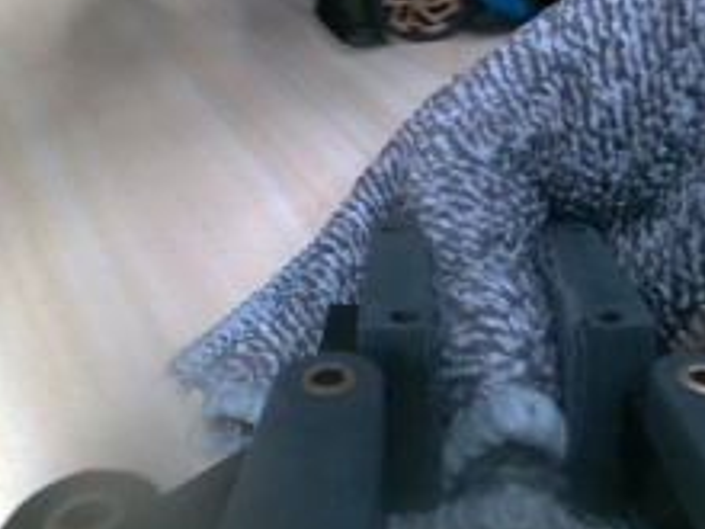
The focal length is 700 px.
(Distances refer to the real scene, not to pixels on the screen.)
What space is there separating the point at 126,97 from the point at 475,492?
0.456 feet

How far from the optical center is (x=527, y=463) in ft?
0.257

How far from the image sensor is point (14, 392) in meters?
0.147

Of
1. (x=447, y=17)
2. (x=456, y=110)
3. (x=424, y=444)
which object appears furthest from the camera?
(x=447, y=17)

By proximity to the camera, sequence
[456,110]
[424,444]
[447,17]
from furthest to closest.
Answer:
1. [447,17]
2. [456,110]
3. [424,444]

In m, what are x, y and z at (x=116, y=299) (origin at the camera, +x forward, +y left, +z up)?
(0.151, 0.049, -0.007)

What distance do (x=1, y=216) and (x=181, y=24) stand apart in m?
0.066

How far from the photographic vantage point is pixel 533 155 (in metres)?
0.092

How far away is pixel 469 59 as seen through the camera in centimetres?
15.8

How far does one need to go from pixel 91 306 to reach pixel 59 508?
0.097m

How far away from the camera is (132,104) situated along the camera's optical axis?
17.7 centimetres

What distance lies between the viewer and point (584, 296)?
0.076 meters

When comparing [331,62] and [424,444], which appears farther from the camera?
[331,62]

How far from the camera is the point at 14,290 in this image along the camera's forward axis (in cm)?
15.9

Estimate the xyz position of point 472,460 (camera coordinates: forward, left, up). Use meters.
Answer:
(0.079, -0.014, -0.022)

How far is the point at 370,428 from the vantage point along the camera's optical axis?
2.47 inches

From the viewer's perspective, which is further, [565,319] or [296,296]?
[296,296]

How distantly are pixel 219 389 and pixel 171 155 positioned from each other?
0.266 feet

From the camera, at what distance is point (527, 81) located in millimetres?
92

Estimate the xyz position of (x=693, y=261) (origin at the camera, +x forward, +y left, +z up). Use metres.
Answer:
(0.081, -0.041, 0.000)

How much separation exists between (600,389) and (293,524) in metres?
0.037
